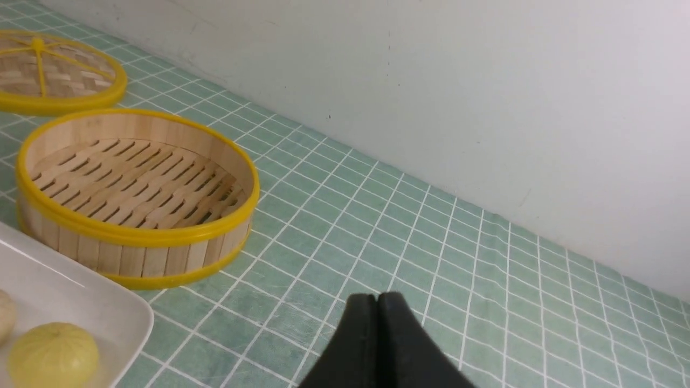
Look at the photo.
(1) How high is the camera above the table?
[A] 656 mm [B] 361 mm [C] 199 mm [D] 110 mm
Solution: B
